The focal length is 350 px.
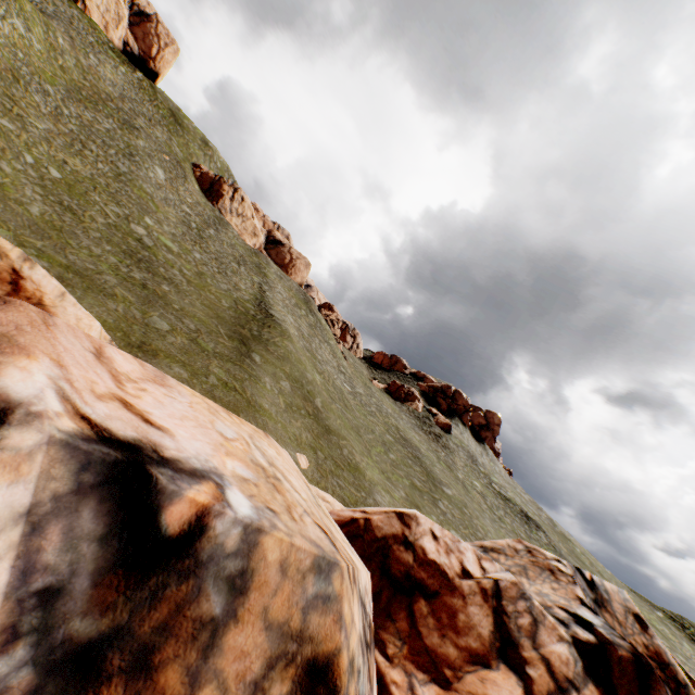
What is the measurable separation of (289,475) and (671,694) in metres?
12.5

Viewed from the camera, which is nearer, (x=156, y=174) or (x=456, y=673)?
(x=456, y=673)

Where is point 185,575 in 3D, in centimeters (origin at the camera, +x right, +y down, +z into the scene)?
(-124, 174, 265)

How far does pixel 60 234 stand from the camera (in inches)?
748

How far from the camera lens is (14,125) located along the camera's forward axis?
22844 mm

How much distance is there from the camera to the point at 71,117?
101 ft

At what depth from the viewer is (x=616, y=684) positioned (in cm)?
888

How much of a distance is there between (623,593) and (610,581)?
52.5m

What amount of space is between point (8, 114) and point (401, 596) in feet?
116

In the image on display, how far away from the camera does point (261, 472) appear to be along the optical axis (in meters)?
4.57

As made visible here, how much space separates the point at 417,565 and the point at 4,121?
3384 centimetres

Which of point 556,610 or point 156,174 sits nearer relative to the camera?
point 556,610

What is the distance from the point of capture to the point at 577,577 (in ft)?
42.3

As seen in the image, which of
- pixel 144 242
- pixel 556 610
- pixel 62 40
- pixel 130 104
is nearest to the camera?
pixel 556 610

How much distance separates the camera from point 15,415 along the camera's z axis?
221 cm

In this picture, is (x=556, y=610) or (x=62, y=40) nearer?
(x=556, y=610)

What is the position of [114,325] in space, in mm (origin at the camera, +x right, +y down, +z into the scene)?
(-10605, -1013, 15820)

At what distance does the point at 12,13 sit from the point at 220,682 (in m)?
48.9

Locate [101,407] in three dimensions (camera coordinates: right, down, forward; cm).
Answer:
(-213, 52, 300)

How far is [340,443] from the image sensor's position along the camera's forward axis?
76.2 feet

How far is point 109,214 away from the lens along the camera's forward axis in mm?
25219

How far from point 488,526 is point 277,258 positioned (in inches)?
1930

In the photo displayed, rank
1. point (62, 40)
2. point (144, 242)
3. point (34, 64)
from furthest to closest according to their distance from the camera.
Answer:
point (62, 40), point (34, 64), point (144, 242)
